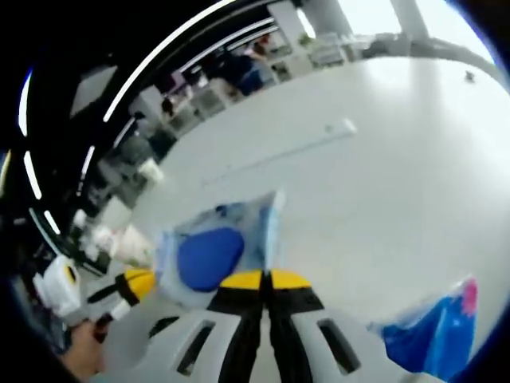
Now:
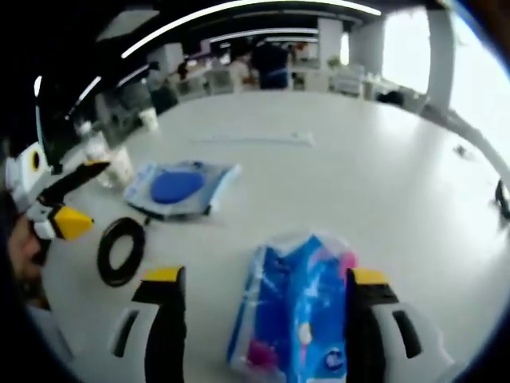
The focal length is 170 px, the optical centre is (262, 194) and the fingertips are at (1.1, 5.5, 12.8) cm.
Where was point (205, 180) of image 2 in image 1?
[244, 236]
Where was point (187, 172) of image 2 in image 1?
[214, 229]
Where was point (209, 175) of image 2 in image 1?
[244, 225]
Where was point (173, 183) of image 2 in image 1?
[204, 254]
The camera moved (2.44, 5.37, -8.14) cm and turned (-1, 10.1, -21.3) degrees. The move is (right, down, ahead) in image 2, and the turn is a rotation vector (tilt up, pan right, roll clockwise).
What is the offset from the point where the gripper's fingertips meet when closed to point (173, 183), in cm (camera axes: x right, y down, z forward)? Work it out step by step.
Same point in image 1: (204, 254)
Lens distortion: too large to triangulate
Depth by eye ≈ 25.5 cm
Right of the camera ≈ -14.9 cm
Down from the camera ≈ -1.7 cm
From the fingertips = (right, down, depth) - fingertips = (-14.9, -1.7, 25.5) - (1.1, 5.5, 12.8) = (-16.0, -7.2, 12.7) cm
Between the fingers? no
